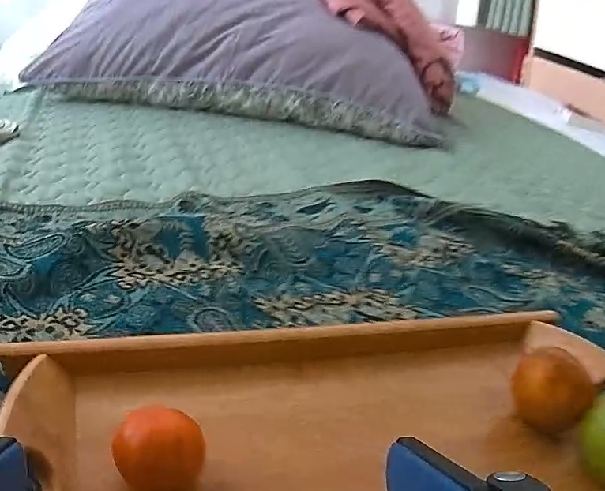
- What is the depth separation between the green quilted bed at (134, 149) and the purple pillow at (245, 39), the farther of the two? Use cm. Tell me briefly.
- By about 18.2 cm.
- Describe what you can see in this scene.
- A wooden tray holding round, fruit-like items in orange and green sits in front of a bed, with blue gripper parts at the bottom edge of the view. The bed has a pale green quilted cover, with a patterned blue and beige cloth across the near side. A purple pillow and some pink fabric lie further back.
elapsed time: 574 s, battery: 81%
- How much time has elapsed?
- 574 seconds have elapsed.
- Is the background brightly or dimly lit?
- The background is brightly lit, with some areas near the top looking washed out.
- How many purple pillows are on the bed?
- There is one purple pillow on the bed.
